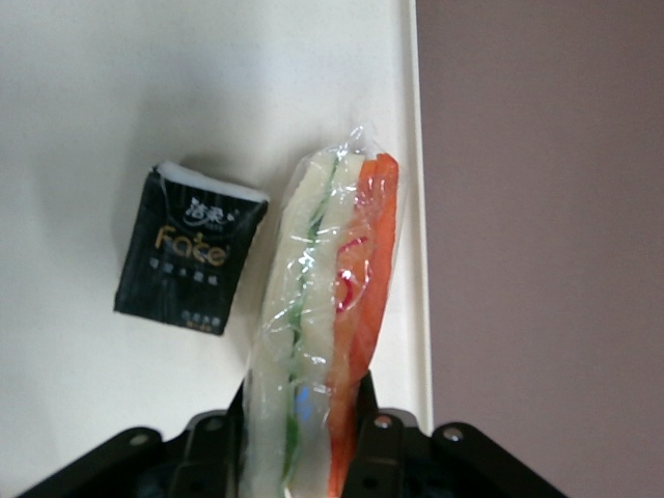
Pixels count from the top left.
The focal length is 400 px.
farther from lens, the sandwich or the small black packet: The small black packet.
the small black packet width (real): 5.1cm.
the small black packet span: 7.2cm.
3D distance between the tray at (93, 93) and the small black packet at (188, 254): 9.1cm.
